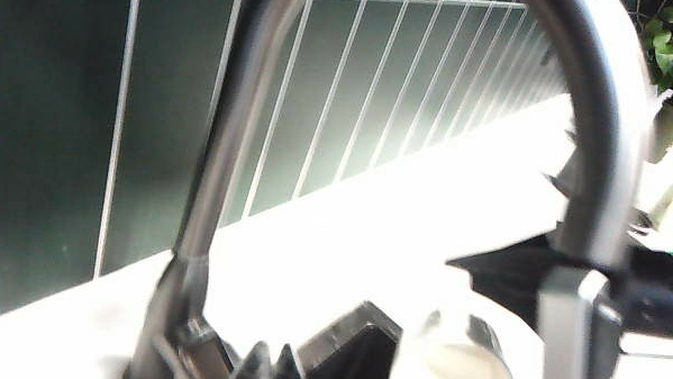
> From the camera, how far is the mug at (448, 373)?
36.8 centimeters
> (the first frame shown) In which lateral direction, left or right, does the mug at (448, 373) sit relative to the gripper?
right
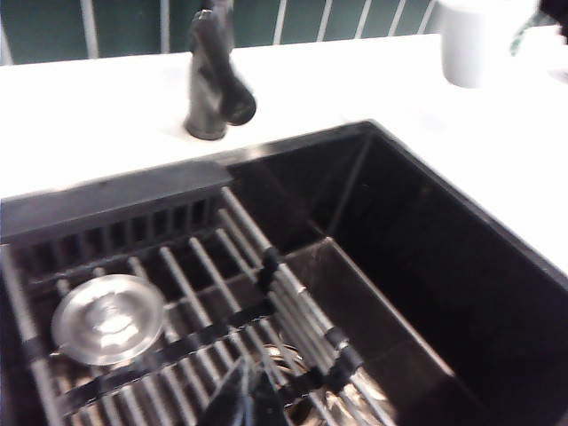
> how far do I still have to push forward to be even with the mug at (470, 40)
35.5 centimeters
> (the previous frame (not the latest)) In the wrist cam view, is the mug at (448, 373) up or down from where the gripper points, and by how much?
down 23.5 centimeters
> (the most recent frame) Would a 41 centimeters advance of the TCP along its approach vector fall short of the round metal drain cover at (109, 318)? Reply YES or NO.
NO
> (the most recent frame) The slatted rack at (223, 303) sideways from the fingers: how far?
left 6.2 centimeters
